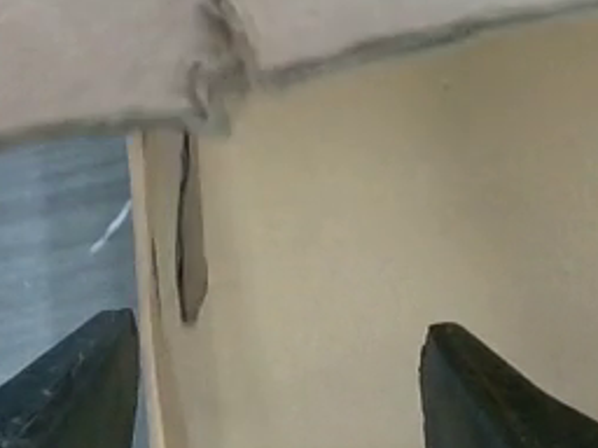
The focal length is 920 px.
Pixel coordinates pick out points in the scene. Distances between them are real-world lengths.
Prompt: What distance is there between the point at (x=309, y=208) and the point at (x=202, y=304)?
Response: Around 2.0 inches

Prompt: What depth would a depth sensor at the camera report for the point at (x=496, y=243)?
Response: Around 13.5 inches

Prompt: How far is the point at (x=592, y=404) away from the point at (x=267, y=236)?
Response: Around 5.5 inches

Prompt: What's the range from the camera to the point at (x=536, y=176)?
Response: Around 13.7 inches

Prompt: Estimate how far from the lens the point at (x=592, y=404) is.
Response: Around 13.7 inches

